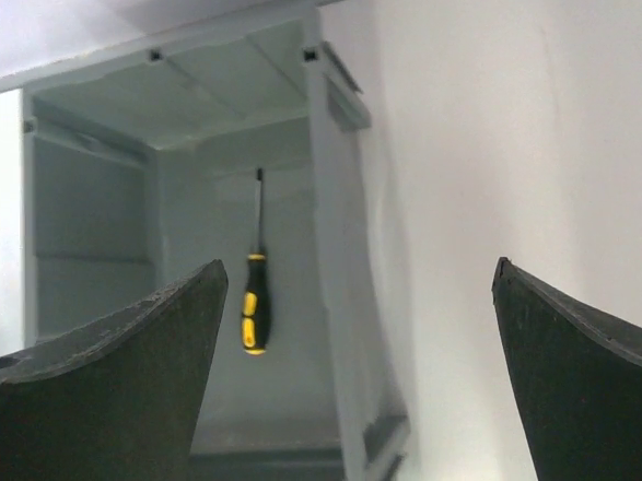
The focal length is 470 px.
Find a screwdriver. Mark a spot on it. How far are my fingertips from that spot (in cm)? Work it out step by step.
Where the fingertips would meet: pixel (358, 272), depth ≈ 14.9 cm
Screwdriver: pixel (255, 312), depth ≈ 49.5 cm
Forward = object depth − fingertip depth = 49.5 − 14.9 = 34.6 cm
Right of the fingertips ≈ -11.2 cm
Down from the fingertips ≈ 8.1 cm
Straight-line distance = √(forward² + right² + down²) = √(34.6² + (-11.2)² + 8.1²) = 37.3 cm
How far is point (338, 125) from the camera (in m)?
0.407
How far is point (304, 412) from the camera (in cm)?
49.3
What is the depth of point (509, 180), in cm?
47.4
